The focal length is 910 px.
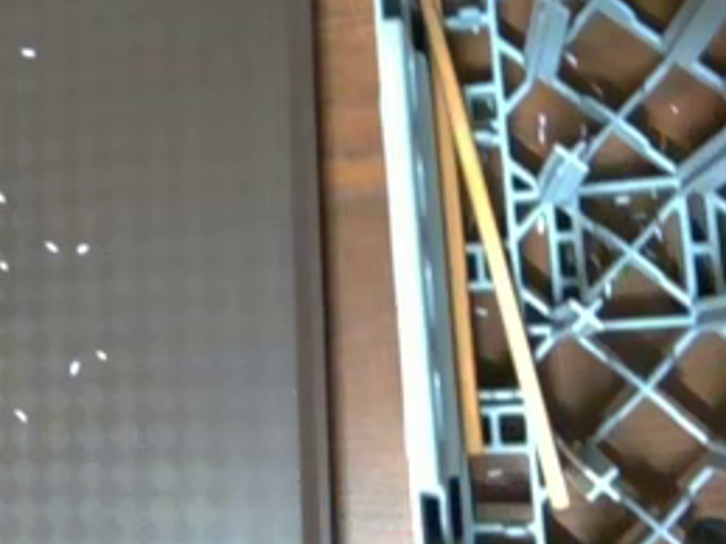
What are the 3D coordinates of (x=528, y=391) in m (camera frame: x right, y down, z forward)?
(0.063, 0.047, 0.373)

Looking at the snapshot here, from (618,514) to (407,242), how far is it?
15.5 cm

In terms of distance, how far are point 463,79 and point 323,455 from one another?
172 millimetres

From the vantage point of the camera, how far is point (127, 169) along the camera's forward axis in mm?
426

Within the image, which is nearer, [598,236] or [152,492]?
[598,236]

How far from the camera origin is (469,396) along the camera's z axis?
37.6 centimetres

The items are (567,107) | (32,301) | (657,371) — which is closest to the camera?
(657,371)

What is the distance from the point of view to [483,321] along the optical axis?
38.6 cm

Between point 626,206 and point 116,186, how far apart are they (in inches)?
8.89

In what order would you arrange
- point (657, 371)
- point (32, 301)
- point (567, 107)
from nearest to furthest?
point (657, 371) → point (567, 107) → point (32, 301)

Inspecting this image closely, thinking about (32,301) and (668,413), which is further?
(32,301)

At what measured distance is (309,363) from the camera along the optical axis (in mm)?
406

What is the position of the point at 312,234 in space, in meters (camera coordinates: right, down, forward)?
(-0.024, -0.017, 0.409)

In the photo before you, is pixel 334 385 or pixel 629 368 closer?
pixel 629 368

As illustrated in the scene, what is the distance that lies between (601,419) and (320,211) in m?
0.14

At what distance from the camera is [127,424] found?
0.41 metres

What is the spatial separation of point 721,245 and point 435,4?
0.15 metres

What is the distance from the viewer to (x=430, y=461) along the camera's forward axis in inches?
11.87

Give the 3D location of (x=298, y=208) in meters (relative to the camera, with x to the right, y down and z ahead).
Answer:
(-0.030, -0.029, 0.413)

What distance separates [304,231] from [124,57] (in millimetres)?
125

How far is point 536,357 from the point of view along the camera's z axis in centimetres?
38.3

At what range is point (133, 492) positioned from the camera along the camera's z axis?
0.41m

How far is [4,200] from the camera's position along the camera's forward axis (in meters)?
0.43
